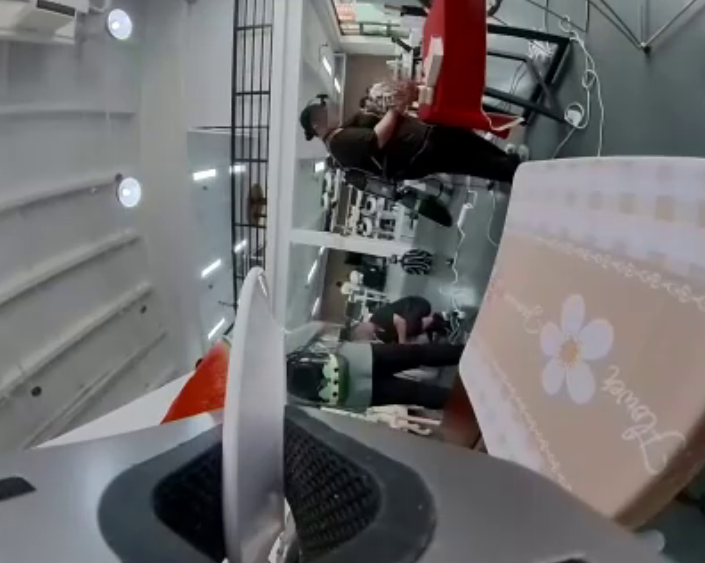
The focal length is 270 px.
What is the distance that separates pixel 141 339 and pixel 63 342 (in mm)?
2363

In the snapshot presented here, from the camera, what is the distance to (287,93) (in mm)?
4000

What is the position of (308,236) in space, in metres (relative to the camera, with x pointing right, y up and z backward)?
(-0.819, 0.880, -5.122)

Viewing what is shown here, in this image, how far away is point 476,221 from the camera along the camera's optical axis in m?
2.461

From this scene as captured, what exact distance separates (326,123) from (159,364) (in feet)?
26.628

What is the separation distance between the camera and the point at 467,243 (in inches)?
103.05

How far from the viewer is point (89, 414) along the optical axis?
4.058 metres

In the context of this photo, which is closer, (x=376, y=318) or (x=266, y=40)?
(x=376, y=318)

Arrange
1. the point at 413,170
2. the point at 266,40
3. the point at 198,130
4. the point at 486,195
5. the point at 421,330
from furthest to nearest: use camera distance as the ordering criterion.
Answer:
the point at 198,130 → the point at 266,40 → the point at 421,330 → the point at 486,195 → the point at 413,170

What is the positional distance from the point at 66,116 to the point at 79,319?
423.9cm

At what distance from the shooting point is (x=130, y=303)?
16.922 ft

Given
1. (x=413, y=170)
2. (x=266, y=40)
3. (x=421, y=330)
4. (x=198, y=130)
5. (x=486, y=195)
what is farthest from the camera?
(x=198, y=130)

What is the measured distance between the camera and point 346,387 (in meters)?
1.619

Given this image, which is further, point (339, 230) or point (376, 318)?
point (339, 230)

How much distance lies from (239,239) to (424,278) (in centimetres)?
419.6

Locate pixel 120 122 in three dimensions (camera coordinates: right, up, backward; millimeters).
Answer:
(-4703, 3504, -3807)

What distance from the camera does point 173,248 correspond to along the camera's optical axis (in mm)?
5766

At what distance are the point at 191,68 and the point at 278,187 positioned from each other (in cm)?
326.6

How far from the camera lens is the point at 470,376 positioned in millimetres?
772

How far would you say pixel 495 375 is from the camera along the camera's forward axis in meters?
0.652

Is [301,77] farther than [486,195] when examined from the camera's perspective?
Yes

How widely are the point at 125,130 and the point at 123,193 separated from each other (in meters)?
2.174

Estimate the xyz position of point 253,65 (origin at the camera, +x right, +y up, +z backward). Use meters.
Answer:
(-1.599, 4.075, -3.974)
